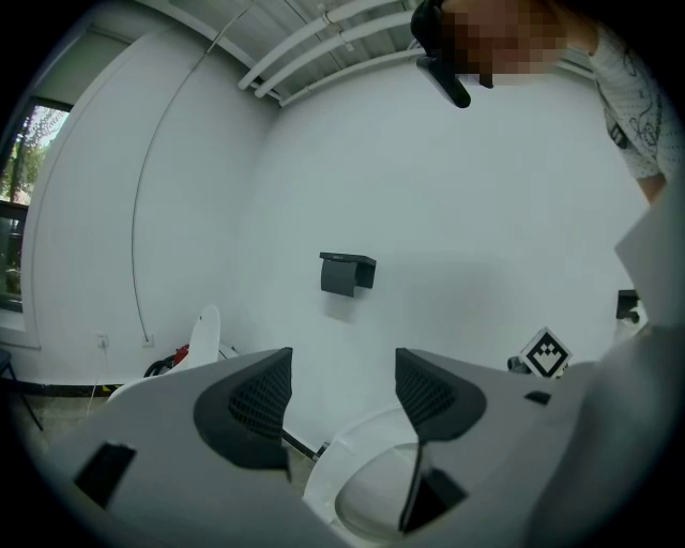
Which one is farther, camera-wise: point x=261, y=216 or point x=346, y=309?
Point x=261, y=216.

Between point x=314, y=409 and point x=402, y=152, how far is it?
Approximately 119.1 centimeters.

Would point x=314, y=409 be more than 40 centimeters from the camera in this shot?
Yep.

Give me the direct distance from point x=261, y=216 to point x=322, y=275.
Approximately 73.5 centimeters.

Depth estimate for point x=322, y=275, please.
Approximately 54.6 centimeters.

